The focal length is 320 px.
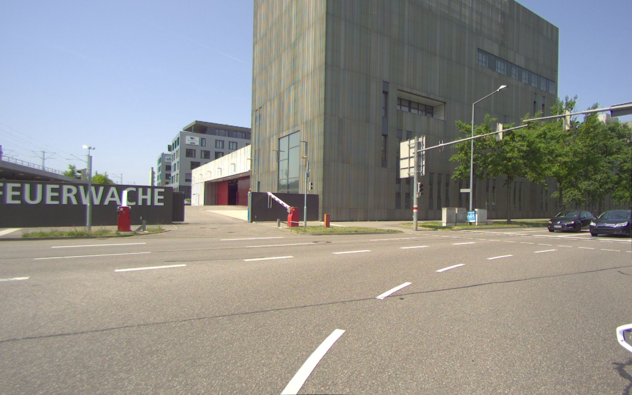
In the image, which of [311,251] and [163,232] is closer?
[311,251]

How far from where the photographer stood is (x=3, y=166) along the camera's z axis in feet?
106

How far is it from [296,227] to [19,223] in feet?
47.8

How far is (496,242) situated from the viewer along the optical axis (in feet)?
42.6

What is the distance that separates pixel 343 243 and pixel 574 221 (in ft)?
59.2

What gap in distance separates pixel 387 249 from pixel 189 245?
6.92m

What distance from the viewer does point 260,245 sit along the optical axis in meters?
11.8

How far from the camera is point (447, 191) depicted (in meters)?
35.4

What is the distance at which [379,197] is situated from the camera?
3025cm

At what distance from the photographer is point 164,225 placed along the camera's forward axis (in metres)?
18.5

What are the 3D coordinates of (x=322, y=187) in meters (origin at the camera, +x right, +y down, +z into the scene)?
(0.36, -0.98, 26.99)

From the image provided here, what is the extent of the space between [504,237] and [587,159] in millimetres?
28175

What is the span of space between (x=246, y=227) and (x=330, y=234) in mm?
5575

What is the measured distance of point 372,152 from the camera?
97.8 feet

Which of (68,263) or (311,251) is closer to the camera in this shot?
(68,263)

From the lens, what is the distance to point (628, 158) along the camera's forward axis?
35.1 m

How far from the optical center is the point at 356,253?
987 centimetres

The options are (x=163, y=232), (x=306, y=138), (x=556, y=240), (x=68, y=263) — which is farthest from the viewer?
(x=306, y=138)

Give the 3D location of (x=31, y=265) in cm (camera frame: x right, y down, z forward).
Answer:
(-683, 149, 771)

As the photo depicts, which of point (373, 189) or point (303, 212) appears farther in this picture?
point (373, 189)

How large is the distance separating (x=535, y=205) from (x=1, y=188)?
54696mm

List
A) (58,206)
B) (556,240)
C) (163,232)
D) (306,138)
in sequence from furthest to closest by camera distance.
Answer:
(306,138) > (58,206) > (163,232) > (556,240)

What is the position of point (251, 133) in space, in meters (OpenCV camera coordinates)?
(-8.59, -8.19, 41.42)
